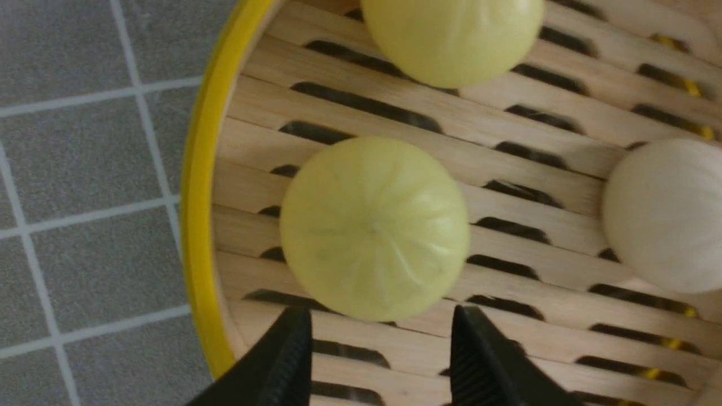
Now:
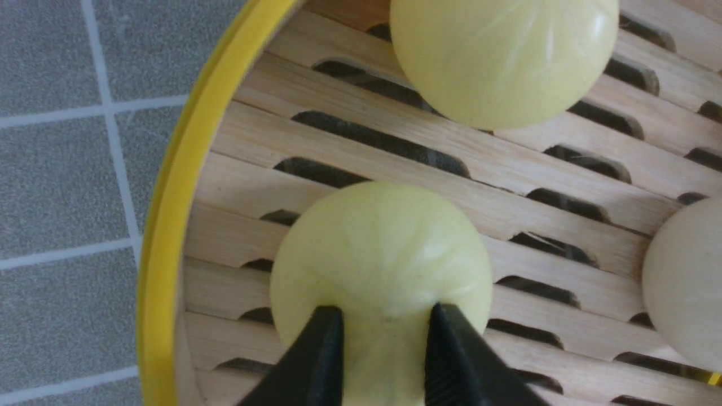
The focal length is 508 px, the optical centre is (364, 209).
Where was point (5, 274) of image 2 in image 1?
[62, 231]
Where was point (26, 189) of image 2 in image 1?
[75, 159]
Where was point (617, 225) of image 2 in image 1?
[577, 172]
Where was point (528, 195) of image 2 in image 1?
[495, 147]
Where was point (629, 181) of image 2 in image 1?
[584, 133]
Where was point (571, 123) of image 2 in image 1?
[527, 85]
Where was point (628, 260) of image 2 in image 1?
[586, 200]
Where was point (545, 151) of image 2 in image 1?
[506, 109]
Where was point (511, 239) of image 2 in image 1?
[485, 186]
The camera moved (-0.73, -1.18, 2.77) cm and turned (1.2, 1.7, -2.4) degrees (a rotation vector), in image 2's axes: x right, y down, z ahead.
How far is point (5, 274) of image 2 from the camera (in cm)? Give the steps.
In image 1: (62, 231)
Lens distortion: small
With the camera's turn undone = (62, 231) rotated by (-1.2, -1.7, 2.4) degrees = (40, 229)
Parallax in y = 229 − 274 = -45 px
Pixels from centre = 229 − 209 = 20 px
Depth = (focal length × move down − pixels from centre × move ahead) ÷ parallax = (508 × (-1.18) − 20 × 2.77) ÷ (-45) = (-599.44 − 55.4) ÷ (-45) = -654.84 ÷ (-45) = 14.6 cm
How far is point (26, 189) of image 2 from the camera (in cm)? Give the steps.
In image 1: (75, 159)
Lens distortion: small
With the camera's turn undone = (75, 159) rotated by (-1.2, -1.7, 2.4) degrees = (58, 156)
Parallax in y = 156 − 189 = -33 px
Pixels from centre = 156 − 209 = -53 px
Depth = (focal length × move down − pixels from centre × move ahead) ÷ parallax = (508 × (-1.18) − (-53) × 2.77) ÷ (-33) = (-599.44 − (-146.81)) ÷ (-33) = -452.63 ÷ (-33) = 13.7 cm
